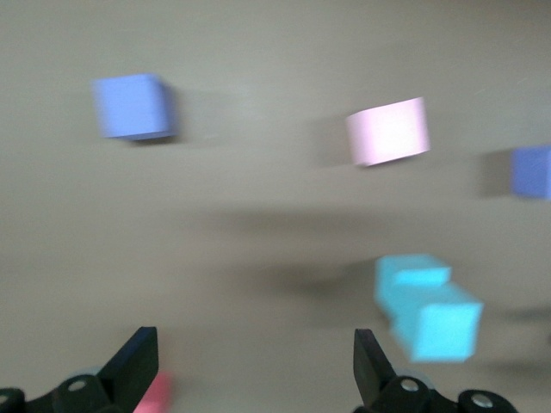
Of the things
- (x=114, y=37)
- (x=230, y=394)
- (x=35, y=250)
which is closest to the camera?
(x=114, y=37)

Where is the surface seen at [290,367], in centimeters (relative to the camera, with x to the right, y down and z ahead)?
(1.7, 22.0, 46.3)

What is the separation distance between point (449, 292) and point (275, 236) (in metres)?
0.211

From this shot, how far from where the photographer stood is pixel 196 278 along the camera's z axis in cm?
43.5

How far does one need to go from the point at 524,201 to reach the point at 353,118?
0.263 metres

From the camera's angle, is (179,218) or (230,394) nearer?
(179,218)

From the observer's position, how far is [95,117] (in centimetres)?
39.7

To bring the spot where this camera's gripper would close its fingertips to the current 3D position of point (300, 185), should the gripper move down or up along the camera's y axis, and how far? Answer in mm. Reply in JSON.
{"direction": "up", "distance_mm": 94}

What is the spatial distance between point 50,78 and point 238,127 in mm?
225

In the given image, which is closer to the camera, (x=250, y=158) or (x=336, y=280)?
(x=250, y=158)

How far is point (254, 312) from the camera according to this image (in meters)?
0.447

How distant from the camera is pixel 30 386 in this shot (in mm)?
448

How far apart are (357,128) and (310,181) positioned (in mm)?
87

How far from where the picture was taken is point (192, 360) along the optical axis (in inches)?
17.86

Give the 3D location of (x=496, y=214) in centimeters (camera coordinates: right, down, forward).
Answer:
(29.0, 0.6, 43.9)

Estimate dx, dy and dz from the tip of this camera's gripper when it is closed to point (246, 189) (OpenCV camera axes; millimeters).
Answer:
(-29, -88, 255)

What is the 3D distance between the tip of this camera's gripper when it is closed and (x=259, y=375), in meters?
0.343

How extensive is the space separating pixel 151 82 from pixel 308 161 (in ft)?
0.649

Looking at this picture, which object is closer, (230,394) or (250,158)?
(250,158)

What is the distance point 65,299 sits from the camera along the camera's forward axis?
0.432 meters

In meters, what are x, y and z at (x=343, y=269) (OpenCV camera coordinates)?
(0.086, 0.079, 0.443)

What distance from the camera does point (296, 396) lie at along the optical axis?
1.543 ft

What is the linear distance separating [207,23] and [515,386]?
64.7cm

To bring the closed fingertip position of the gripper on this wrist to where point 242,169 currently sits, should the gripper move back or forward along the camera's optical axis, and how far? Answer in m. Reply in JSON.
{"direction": "forward", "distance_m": 0.250}

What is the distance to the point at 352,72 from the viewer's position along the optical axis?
1.317 feet

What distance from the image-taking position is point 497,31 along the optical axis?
1.314ft

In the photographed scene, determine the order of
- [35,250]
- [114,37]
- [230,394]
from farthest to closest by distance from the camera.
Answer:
[230,394]
[35,250]
[114,37]
